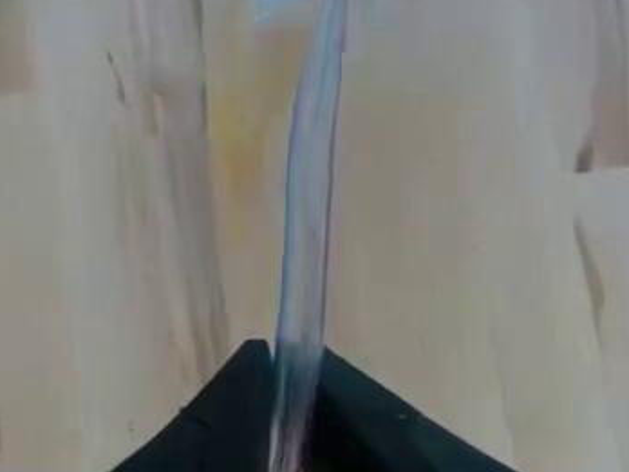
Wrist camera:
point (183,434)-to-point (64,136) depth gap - 18.2 cm
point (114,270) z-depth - 24.1 cm
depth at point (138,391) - 23.4 cm
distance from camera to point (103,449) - 22.9 cm
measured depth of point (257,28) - 26.4 cm
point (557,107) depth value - 27.3 cm
